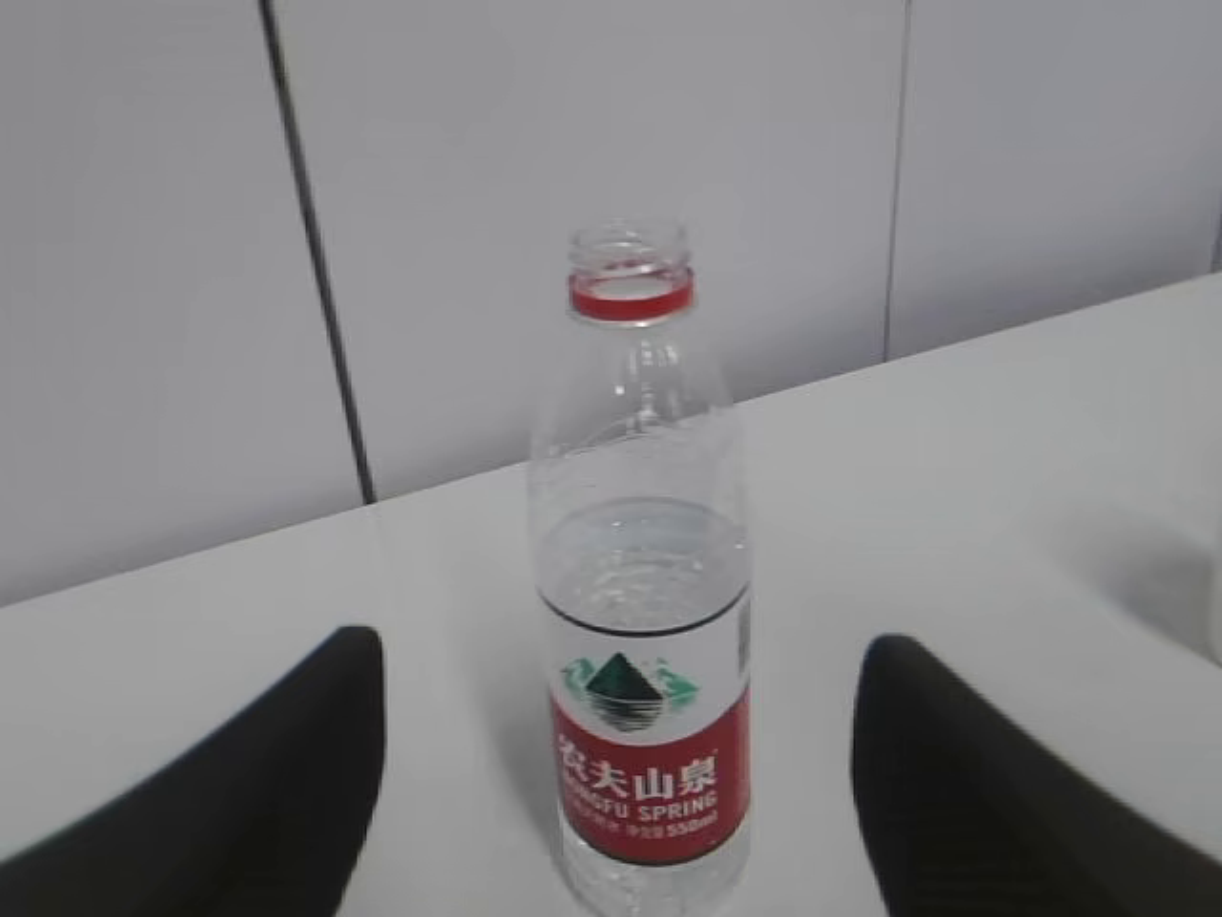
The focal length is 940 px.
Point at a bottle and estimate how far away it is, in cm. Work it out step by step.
Position in the image: (638, 575)
Endpoints: (536, 577), (751, 561)
Size in the image = sqrt((751 - 536)**2 + (577 - 561)**2) = 216 px
True size ~ 5.6 cm
Depth = focal length * true size / size in the image = 940 * 5.6 / 216 = 24.4 cm
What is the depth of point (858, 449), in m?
0.529
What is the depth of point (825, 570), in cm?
43.3
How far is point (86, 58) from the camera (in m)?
0.408
